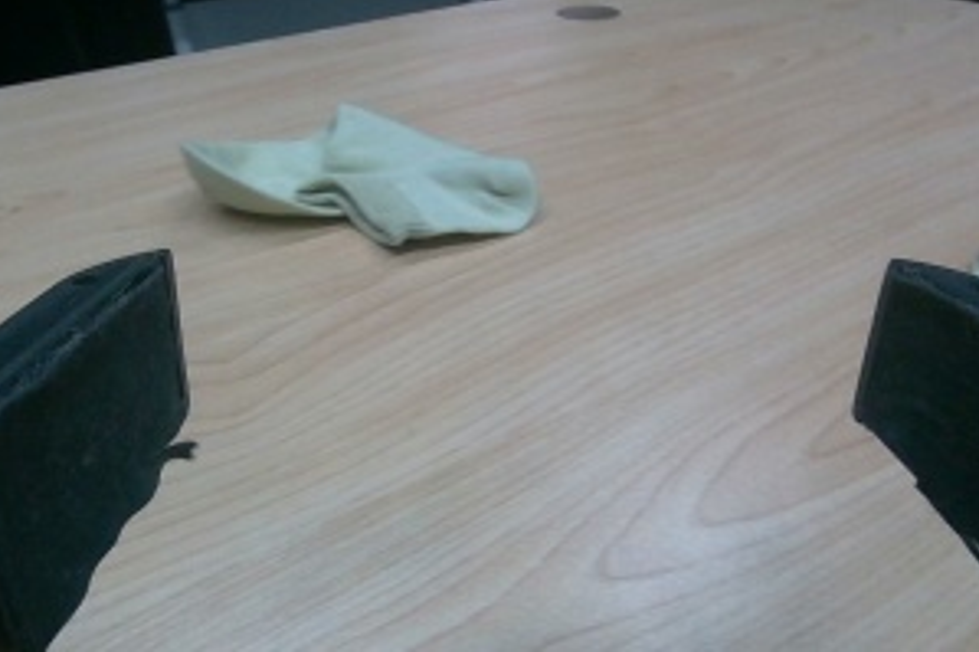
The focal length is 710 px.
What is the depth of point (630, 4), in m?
0.59
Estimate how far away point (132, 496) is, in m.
0.08
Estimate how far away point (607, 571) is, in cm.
15.6
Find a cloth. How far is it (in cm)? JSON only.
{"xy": [414, 185], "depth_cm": 29.1}
